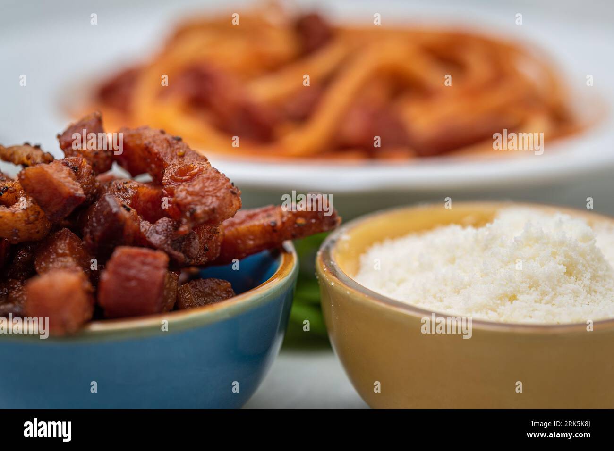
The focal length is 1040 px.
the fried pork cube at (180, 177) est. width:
0.5 inches
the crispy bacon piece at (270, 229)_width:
0.4 inches
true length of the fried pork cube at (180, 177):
1.4 inches
